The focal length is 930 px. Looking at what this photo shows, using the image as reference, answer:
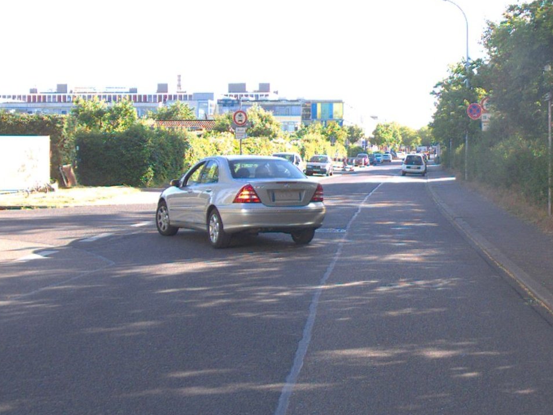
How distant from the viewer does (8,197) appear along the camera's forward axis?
2966cm

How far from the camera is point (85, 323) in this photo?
27.5 feet

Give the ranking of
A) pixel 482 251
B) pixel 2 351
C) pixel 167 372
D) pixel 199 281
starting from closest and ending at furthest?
pixel 167 372 < pixel 2 351 < pixel 199 281 < pixel 482 251

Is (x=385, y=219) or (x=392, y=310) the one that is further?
(x=385, y=219)

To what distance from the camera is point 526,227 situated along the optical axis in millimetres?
16967

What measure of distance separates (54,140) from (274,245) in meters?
22.8

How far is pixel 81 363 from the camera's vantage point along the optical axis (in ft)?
22.9

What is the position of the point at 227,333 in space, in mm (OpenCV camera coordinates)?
(-394, 979, 7783)

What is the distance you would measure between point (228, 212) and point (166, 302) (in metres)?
5.35

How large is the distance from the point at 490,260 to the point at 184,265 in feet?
13.4

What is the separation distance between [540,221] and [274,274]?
8.42m

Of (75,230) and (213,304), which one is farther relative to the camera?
(75,230)

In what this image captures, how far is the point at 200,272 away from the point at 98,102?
4776 centimetres

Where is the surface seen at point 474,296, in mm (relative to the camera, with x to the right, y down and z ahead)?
(2020, 873, 9460)

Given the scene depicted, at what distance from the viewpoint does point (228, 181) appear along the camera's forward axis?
14.7m

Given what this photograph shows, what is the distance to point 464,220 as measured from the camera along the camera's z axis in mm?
19307

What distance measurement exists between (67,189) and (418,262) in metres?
20.6

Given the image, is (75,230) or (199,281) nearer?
(199,281)

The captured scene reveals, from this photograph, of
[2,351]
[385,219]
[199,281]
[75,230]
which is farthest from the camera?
[385,219]

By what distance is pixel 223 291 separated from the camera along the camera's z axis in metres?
10.1

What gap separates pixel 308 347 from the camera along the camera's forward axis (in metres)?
7.24

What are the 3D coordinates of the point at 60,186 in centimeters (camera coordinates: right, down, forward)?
(-748, -72, 3379)

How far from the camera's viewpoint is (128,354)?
711cm
